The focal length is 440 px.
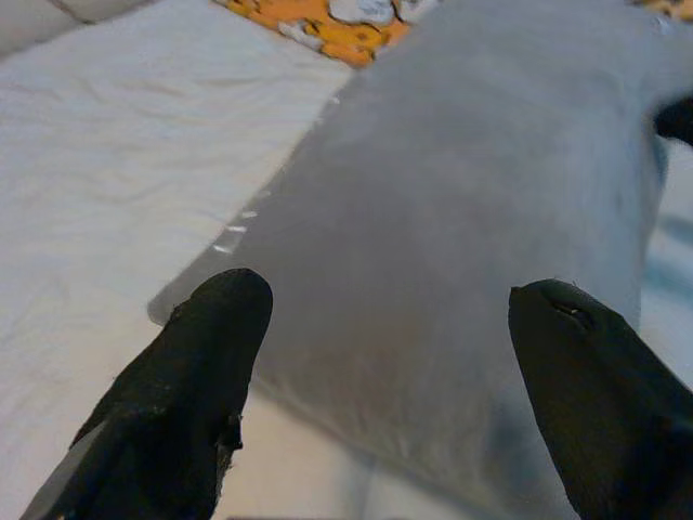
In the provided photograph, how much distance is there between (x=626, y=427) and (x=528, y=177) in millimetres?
149

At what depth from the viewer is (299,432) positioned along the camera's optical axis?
266 millimetres

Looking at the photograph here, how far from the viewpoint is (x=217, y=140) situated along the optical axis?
495mm

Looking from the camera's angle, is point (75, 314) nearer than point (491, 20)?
No

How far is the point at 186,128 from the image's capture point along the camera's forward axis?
0.521m

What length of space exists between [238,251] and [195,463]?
0.579ft

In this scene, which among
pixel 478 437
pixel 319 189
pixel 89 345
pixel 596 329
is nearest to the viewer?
pixel 596 329

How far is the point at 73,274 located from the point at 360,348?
1.057 ft

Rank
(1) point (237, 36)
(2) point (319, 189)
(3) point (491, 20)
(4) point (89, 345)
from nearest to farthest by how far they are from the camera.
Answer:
1. (2) point (319, 189)
2. (3) point (491, 20)
3. (4) point (89, 345)
4. (1) point (237, 36)

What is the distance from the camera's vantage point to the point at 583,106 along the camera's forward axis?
214 mm

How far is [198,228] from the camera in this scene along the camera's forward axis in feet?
1.332

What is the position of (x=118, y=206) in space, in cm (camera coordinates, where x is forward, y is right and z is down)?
(44.5, -23.8, -5.6)

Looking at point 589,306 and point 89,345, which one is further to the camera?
point 89,345

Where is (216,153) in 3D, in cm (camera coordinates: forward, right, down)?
(47.9, -14.8, -11.8)

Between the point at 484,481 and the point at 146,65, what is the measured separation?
0.704 metres

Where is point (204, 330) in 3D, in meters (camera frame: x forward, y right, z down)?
(0.072, -0.024, 0.012)

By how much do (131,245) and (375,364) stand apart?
309 millimetres

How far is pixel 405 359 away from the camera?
182 mm

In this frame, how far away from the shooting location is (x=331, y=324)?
197 mm

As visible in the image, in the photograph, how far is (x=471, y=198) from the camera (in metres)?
0.193

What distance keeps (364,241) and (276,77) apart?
1.469 ft

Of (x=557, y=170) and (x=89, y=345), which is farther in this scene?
(x=89, y=345)

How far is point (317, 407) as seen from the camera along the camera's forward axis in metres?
0.210
